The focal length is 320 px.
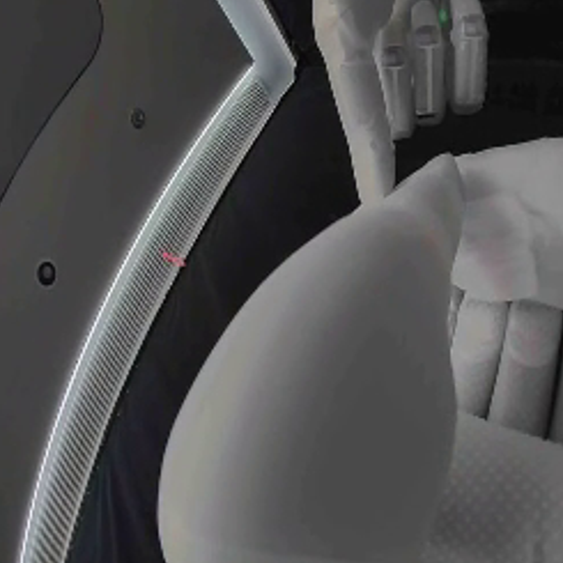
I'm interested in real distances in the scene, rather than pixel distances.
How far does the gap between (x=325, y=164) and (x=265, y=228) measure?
0.869 feet

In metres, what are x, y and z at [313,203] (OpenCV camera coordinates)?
(0.096, -0.194, 0.959)

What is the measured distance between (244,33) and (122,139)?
0.64 m

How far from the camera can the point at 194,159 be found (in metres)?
1.28

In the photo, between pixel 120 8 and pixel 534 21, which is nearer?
pixel 534 21

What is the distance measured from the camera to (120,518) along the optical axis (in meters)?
1.02

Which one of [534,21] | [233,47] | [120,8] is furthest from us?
[233,47]

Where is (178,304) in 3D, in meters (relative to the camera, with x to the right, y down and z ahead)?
(-0.414, 0.075, 1.243)

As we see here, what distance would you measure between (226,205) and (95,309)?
2.113 feet

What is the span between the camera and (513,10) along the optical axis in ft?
2.27

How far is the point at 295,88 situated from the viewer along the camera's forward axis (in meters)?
1.38

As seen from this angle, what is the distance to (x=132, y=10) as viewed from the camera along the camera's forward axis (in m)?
1.02

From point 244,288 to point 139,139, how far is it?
2.213 feet

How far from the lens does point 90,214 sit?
1135mm

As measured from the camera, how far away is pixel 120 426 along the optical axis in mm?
1212

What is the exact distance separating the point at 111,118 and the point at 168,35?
1.150 feet

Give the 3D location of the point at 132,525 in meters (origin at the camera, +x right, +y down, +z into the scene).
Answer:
(-0.566, 0.678, 0.966)

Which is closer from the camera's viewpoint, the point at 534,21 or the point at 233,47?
the point at 534,21

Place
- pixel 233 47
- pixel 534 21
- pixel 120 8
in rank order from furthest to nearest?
pixel 233 47 → pixel 120 8 → pixel 534 21

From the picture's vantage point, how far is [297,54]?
1.40 metres

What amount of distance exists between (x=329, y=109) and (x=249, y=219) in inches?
17.88

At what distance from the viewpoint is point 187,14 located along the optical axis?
113.4 centimetres
